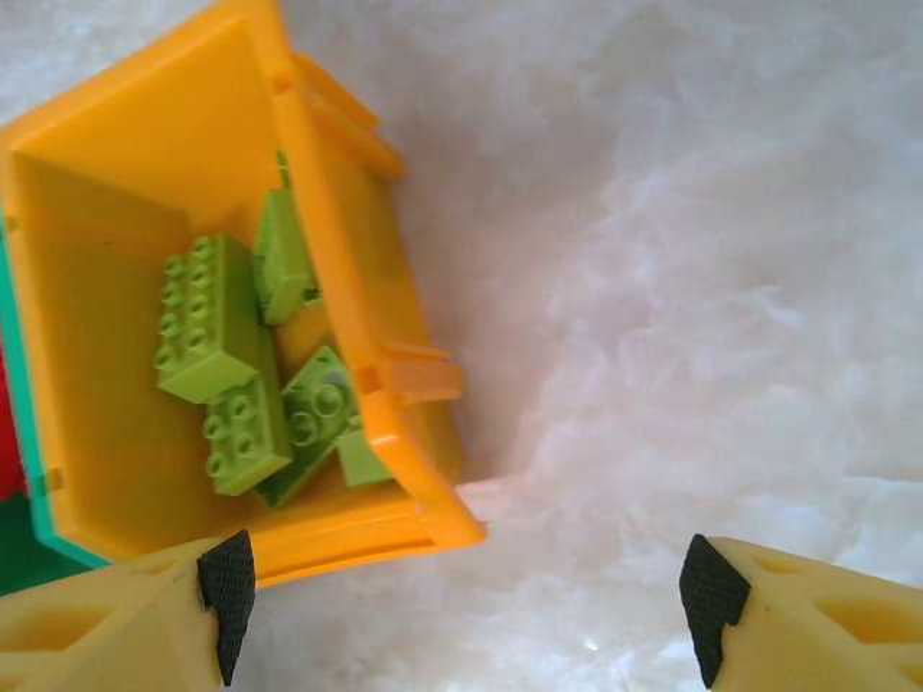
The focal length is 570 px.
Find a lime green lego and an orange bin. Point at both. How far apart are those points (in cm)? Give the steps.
Lime green lego: at (209, 327), depth ≈ 20.9 cm
Orange bin: at (149, 159), depth ≈ 21.5 cm
Difference across the image ≈ 7.0 cm
Depth difference = 21.5 - 20.9 = 0.6 cm
Total distance = √(difference across the image² + depth difference²) = √(7.0² + 0.6²) = 7.0 cm
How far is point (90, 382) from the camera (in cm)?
19.3
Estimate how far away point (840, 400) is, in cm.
17.9
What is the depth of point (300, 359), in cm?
24.0
